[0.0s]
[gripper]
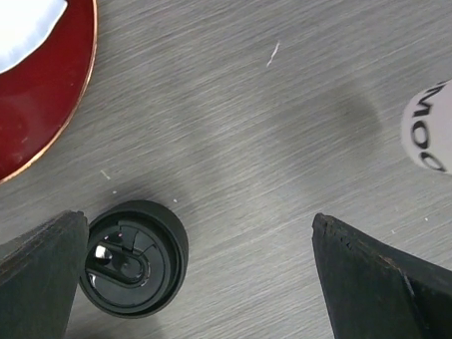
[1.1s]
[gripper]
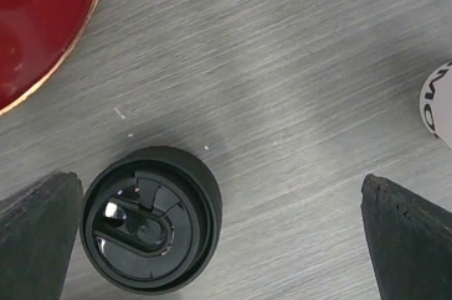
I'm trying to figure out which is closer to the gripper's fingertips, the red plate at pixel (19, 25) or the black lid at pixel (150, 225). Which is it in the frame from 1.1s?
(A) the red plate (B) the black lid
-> B
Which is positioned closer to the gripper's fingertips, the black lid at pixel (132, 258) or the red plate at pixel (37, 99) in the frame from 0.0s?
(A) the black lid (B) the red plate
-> A
